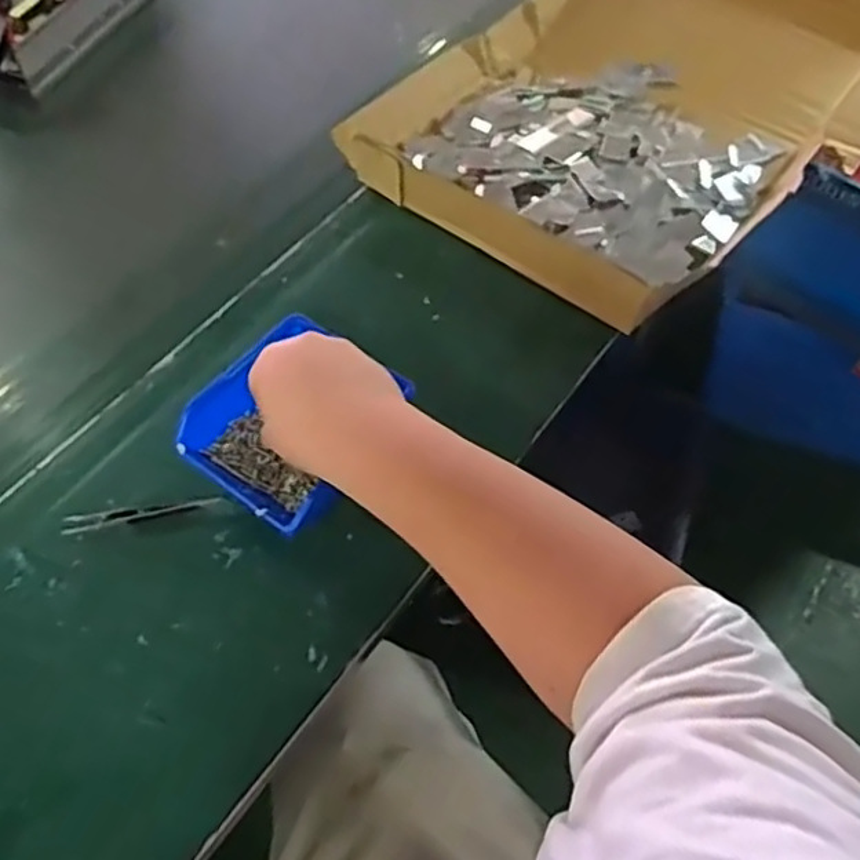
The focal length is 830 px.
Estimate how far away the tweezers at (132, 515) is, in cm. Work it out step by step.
Opposite edges: (61, 525), (222, 501)
True size across the line of sight ≈ 11.6 cm
Apparent size = √((222 - 61)² + (525 - 501)²) = 163 px
Distance from the camera = focal length × true size / apparent size = 830 × 11.6 / 163 = 59.1 cm
